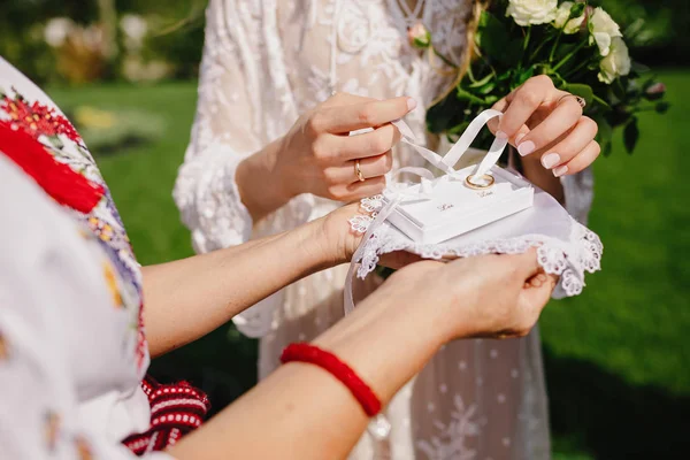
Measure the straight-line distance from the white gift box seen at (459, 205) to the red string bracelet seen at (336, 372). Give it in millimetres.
It comes to 184mm.
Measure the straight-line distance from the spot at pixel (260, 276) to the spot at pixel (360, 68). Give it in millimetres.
It comes to 217mm.
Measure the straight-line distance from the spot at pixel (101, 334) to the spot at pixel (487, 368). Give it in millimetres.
It comes to 440mm.
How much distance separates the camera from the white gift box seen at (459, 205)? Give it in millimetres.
Close to 653mm.
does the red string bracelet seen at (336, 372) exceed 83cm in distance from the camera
no
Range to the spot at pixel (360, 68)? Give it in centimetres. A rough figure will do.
It's 79cm away.
